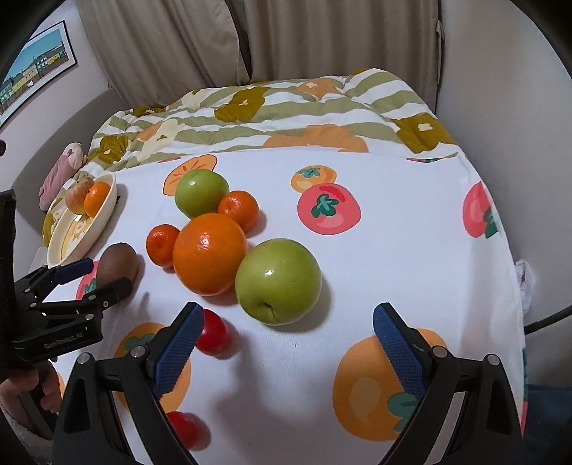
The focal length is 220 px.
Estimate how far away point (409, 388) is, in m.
0.06
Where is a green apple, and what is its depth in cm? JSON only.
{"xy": [279, 277], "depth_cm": 11.8}
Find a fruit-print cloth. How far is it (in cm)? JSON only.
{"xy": [312, 390], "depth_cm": 12.1}
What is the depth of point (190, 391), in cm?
12.7
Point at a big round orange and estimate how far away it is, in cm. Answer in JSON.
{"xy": [209, 250], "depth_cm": 13.8}
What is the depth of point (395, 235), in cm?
17.3
